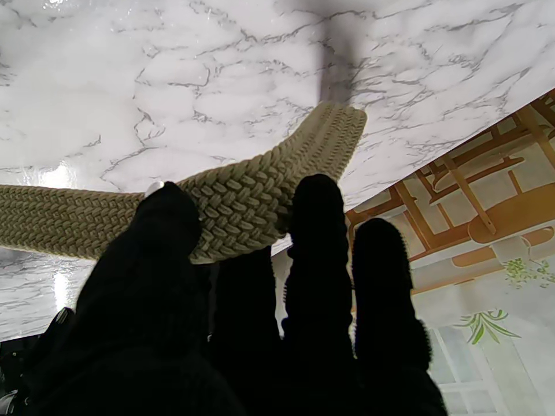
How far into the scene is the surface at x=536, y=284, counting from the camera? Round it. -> 53 cm
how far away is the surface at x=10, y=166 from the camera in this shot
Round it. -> 22 cm
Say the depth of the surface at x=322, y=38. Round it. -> 21 cm
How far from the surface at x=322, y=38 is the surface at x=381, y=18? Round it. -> 4 cm
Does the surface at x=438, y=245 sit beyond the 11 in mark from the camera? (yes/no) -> yes
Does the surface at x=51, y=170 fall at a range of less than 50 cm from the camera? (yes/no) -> yes
